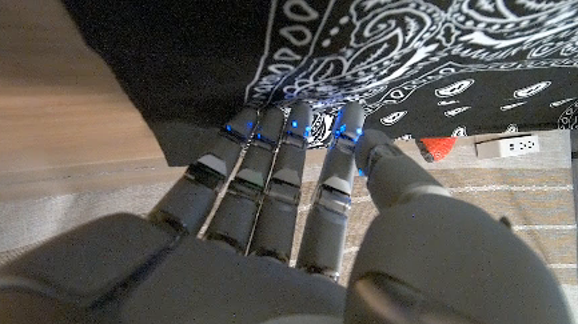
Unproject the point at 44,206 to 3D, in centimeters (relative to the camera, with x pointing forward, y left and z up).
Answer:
(59.1, 46.5, -8.1)

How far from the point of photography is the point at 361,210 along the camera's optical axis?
2.358 ft

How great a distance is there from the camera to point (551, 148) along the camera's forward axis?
0.860 m

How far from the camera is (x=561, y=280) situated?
839mm

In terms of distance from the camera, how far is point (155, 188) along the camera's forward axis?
632 millimetres

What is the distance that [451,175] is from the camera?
31.54 inches

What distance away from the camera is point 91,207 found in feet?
1.995

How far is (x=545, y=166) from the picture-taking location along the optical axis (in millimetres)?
859

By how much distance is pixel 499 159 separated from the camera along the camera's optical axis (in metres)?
0.846

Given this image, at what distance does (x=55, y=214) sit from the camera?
594 mm

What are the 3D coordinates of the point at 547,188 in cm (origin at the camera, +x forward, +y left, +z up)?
(85.7, -79.3, -7.6)

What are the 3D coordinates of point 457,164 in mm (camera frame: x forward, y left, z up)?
(810, -475, -9)
